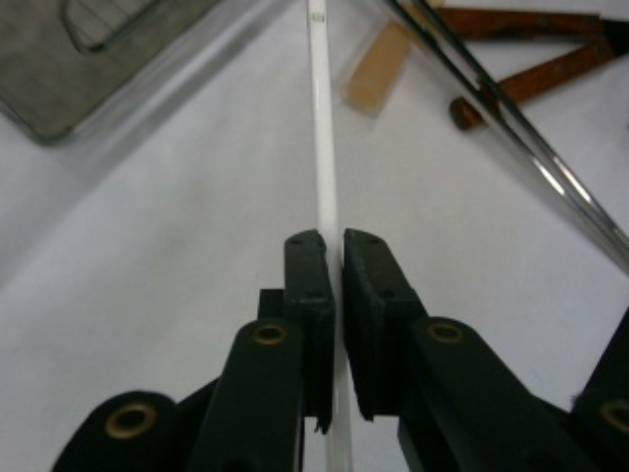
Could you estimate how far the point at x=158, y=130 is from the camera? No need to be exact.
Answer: Looks like 19 centimetres.
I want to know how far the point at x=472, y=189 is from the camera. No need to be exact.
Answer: Depth: 21 centimetres.
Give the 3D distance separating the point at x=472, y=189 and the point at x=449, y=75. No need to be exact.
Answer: Roughly 6 centimetres in a straight line.
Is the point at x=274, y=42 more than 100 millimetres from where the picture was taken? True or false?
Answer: true
